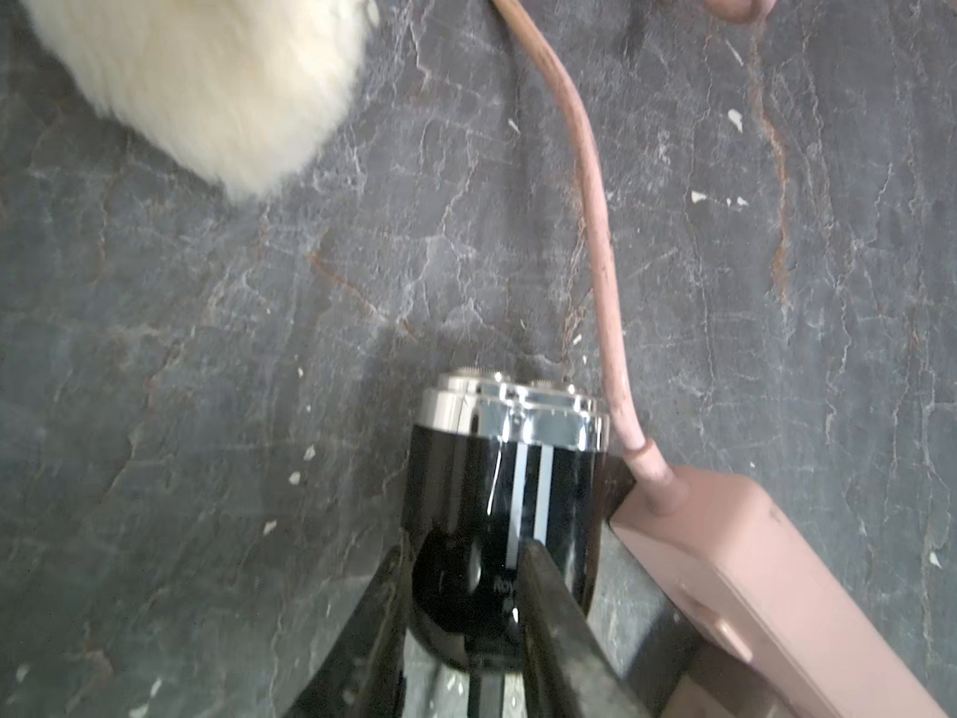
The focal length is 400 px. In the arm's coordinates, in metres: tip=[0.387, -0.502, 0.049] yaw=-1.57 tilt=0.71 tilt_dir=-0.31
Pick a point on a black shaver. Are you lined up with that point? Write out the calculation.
Black shaver: pixel (507, 444)
Spot straight below the gripper: (463, 569)
Offset right in the picture ~ 0.008 m
Offset up in the picture ~ 0.027 m
Picture right, in the arm's axes = (cos(yaw), sin(yaw)) = (cos(-1.57), sin(-1.57)) = (0.001, -1.000)
Picture up, in the arm's axes = (-sin(yaw), cos(yaw)) = (1.000, 0.001)
Move = offset right * picture right + offset up * picture up = 0.008 * (0.001, -1.000) + 0.027 * (1.000, 0.001) = (0.027, -0.008) m
New position = tip + move = (0.387, -0.502) + (0.027, -0.008) = (0.414, -0.510) m
Length of the move = sqrt(0.027**2 + (-0.008)**2) = 0.028 m
Lined up (within 0.02 m)? 0.028 >= 0.02, so no
